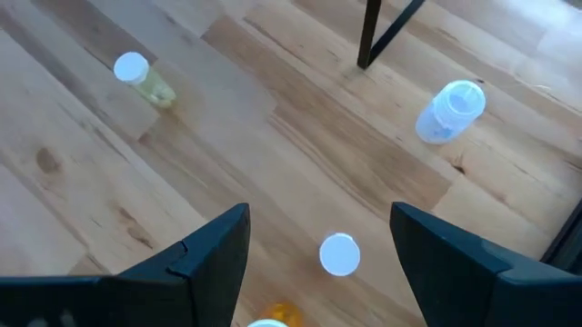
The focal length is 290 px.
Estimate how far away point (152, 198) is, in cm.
27.5
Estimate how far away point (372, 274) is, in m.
0.245
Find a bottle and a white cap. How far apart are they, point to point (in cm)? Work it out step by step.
Bottle: at (134, 72), depth ≈ 23.9 cm
White cap: at (338, 250), depth ≈ 19.1 cm
Offset in the image plane ≈ 20.8 cm
Depth offset = 23.9 − 19.1 = 4.8 cm
Straight-line distance = √(offset in the image plane² + depth offset²) = √(20.8² + 4.8²) = 21.3 cm
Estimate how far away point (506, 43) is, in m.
0.282
